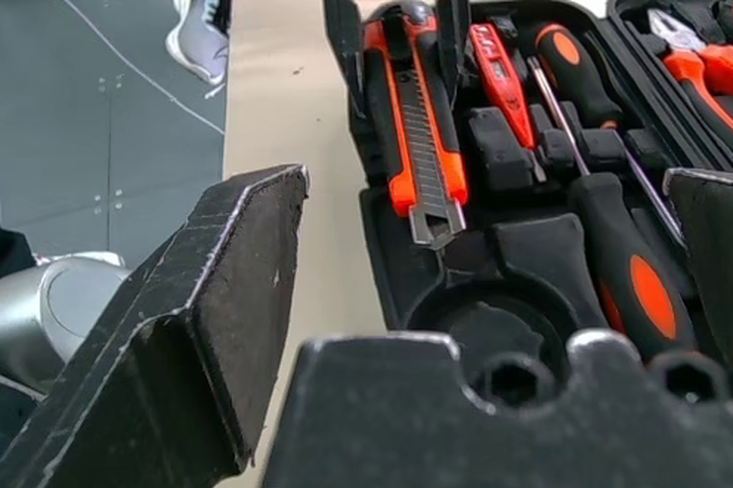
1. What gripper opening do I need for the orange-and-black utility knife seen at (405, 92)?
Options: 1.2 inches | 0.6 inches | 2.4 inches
1.2 inches
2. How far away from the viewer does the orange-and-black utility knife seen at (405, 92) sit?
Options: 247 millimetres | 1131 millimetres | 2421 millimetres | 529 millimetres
247 millimetres
